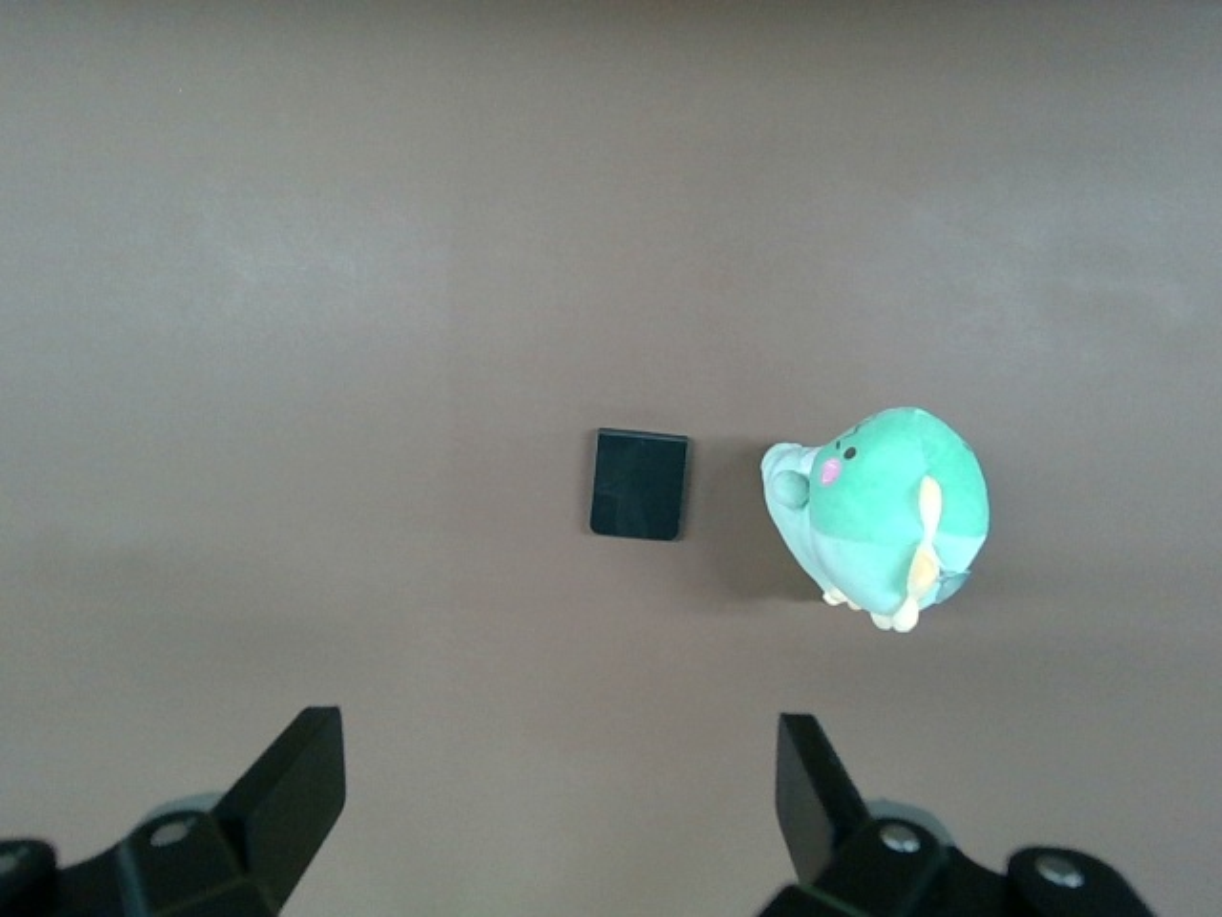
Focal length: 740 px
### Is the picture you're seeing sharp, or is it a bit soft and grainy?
It's a bit soft and grainy, though the objects are still easy to make out.

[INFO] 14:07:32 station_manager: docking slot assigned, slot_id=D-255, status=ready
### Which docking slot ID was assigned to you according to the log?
D-255

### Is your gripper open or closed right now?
It's open.

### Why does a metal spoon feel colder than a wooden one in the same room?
Metal conducts heat away from your skin faster than wood does.

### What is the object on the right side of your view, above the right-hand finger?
It's a plush toy with a rounded green body and a pink cheek.

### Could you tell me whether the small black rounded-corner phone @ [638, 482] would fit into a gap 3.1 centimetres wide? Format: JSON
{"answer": false}

